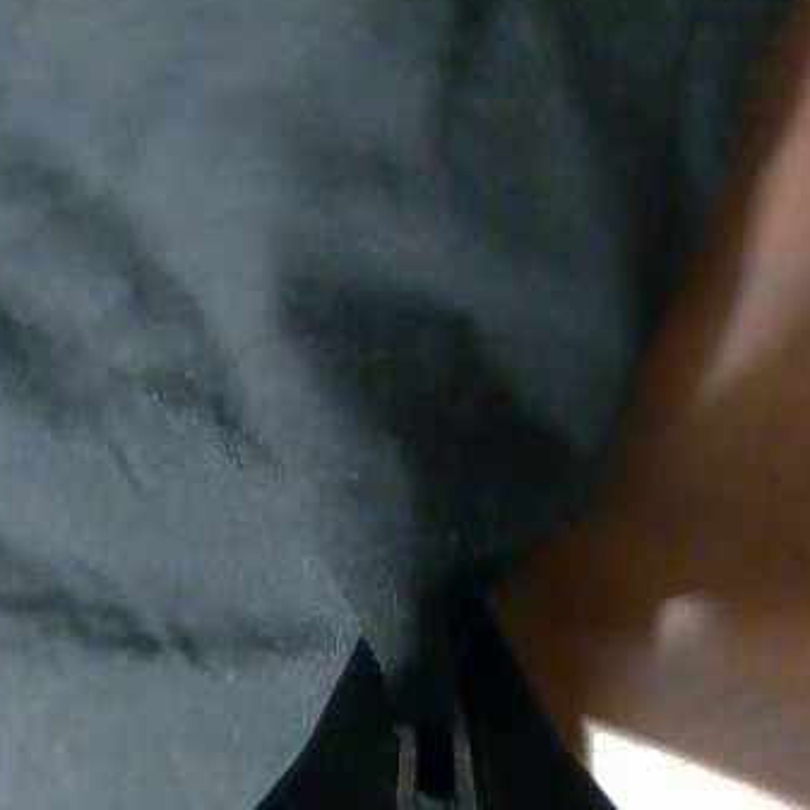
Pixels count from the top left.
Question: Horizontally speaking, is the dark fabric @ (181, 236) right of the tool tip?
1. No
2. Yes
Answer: 1

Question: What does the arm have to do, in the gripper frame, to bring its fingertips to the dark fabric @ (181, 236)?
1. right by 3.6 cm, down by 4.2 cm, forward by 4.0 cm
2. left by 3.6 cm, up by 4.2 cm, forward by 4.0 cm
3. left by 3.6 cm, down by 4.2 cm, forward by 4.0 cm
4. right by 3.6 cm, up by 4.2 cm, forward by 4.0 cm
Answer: 2

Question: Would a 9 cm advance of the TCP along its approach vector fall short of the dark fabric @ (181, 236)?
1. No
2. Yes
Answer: 1

